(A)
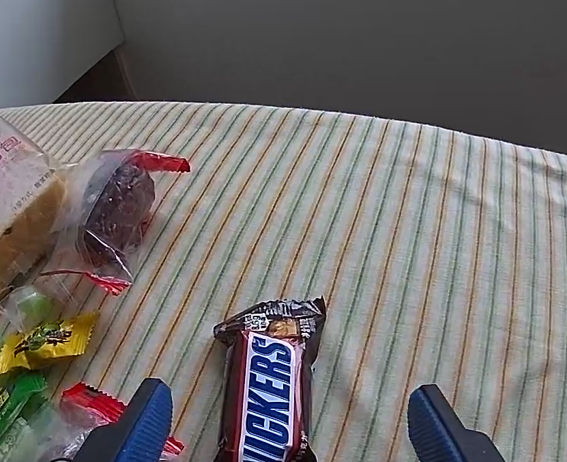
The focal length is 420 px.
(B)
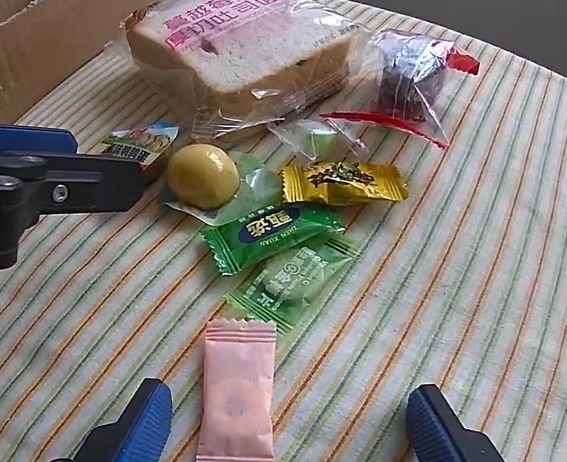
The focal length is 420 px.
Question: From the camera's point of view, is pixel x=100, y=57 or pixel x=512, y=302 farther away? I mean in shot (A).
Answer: pixel x=100, y=57

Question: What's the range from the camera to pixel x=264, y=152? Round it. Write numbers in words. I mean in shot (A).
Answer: twenty-two centimetres

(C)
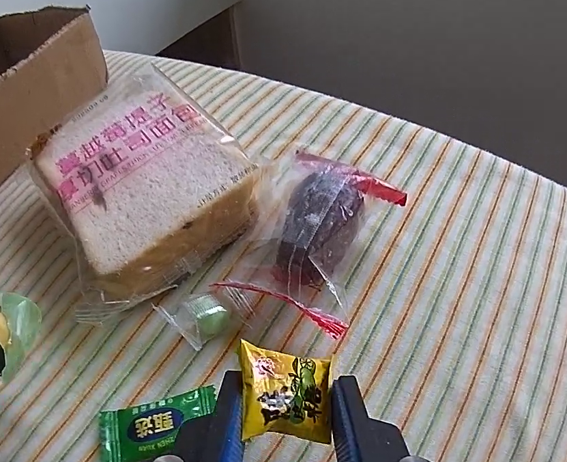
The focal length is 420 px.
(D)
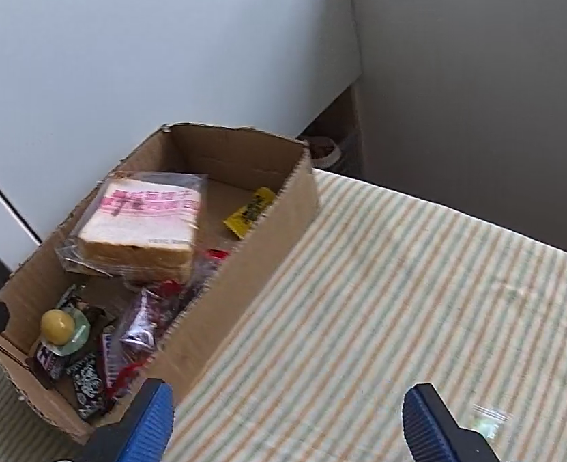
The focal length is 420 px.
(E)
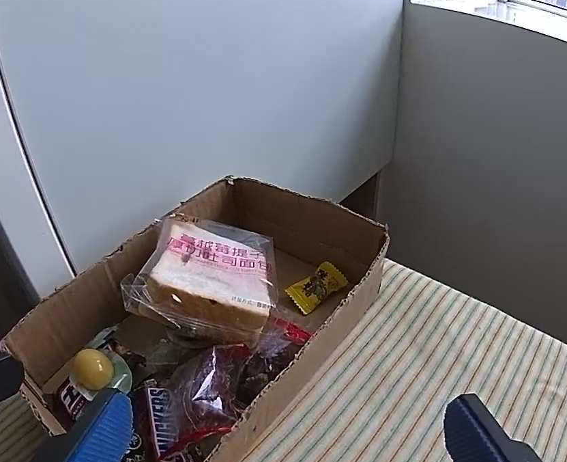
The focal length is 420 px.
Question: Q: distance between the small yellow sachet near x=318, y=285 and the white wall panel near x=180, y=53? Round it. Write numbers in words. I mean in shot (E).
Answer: twenty-four centimetres

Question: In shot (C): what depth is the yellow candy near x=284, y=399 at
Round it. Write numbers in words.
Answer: ten centimetres

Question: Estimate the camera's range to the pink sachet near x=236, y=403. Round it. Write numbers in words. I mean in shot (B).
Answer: eleven centimetres

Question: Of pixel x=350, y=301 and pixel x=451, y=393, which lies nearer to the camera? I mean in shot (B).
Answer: pixel x=451, y=393

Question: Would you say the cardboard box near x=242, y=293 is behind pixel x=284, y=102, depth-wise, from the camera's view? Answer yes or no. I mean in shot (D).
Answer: no

